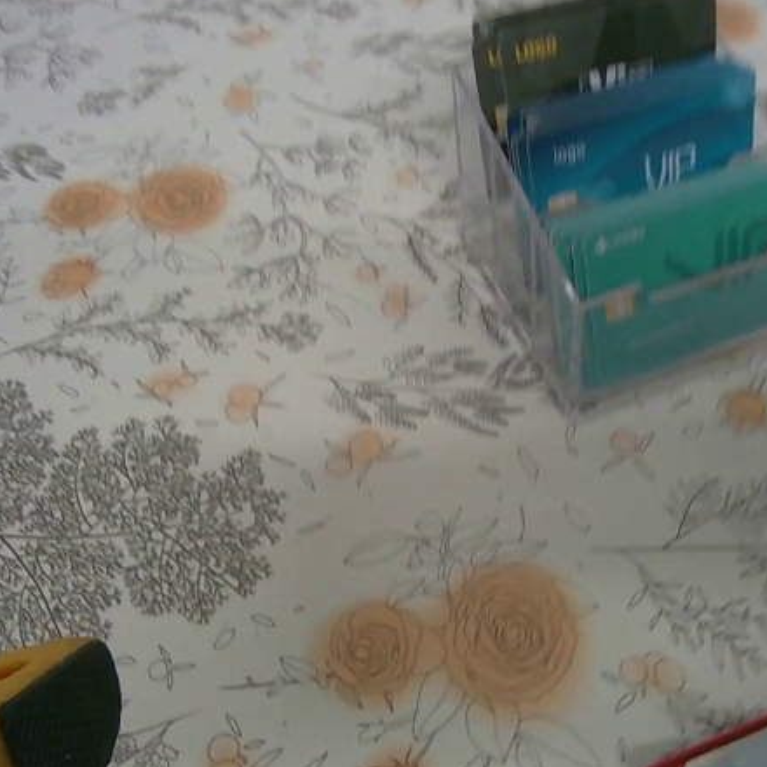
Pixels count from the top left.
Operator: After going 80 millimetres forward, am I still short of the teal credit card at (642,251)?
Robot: Yes.
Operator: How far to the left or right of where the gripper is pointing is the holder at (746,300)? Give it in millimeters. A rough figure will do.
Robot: 109 to the right
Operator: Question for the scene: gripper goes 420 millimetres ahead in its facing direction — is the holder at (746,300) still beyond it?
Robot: No.
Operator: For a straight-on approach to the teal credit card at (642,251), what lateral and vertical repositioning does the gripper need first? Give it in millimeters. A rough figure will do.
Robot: 65 to the right and 23 up
